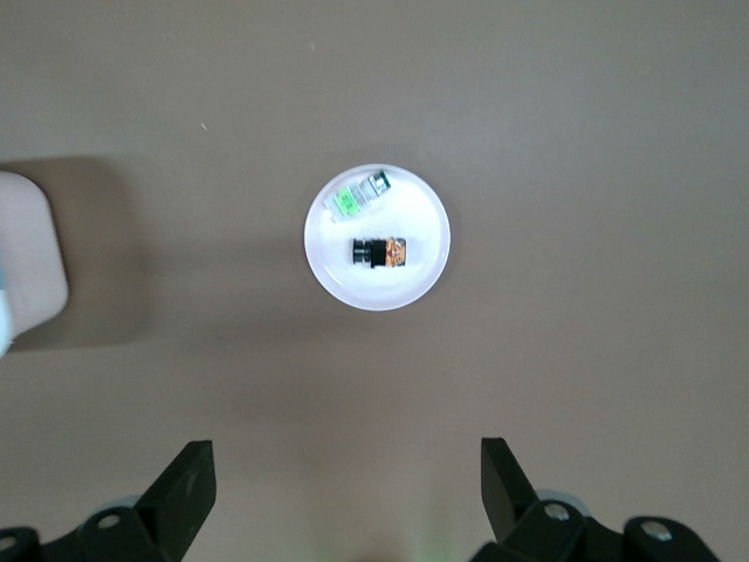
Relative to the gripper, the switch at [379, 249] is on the right.
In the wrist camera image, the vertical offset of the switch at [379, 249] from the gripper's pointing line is 2 in up.
